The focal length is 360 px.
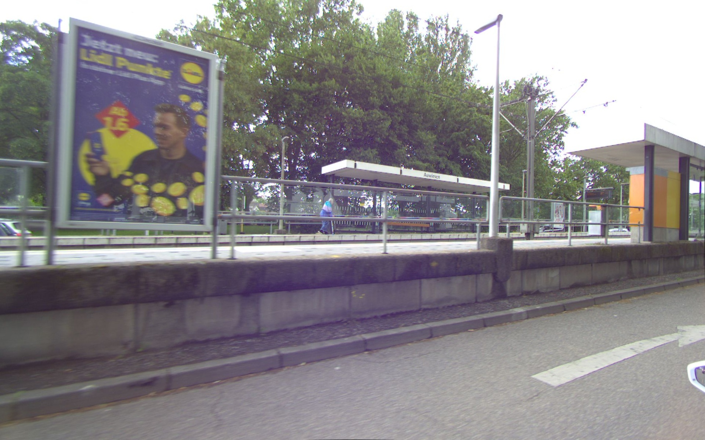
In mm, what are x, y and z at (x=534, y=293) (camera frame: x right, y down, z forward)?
(3252, 1233, 6554)

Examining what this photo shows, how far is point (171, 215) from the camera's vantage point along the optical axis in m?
3.72

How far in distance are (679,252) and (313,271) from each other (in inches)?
448

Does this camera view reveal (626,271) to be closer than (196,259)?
No

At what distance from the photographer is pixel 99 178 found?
3.40 m

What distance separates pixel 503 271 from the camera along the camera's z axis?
6.19 metres

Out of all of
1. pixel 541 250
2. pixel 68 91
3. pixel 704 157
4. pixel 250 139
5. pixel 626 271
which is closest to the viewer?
pixel 68 91

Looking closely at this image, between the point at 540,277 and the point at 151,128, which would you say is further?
the point at 540,277

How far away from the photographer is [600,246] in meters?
7.81

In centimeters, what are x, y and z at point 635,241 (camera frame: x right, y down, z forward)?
(674, 43, 871)

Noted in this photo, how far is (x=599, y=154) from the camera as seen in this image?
1095cm

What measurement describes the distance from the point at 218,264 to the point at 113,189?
46.7 inches

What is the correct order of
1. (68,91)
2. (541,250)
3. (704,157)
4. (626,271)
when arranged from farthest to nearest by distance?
1. (704,157)
2. (626,271)
3. (541,250)
4. (68,91)

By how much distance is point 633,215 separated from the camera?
915 cm

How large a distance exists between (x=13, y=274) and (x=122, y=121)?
1.54 m

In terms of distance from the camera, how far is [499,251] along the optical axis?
6.13m

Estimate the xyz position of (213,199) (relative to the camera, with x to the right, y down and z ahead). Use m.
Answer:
(-1.58, -0.25, 4.04)

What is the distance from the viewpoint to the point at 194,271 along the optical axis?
12.1 ft

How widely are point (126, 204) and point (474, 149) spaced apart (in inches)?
1227

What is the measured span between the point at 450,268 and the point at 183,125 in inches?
159

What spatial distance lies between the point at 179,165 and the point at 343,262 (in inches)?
84.6

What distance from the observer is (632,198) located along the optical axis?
9806 mm

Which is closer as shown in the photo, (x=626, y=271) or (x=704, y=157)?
(x=626, y=271)
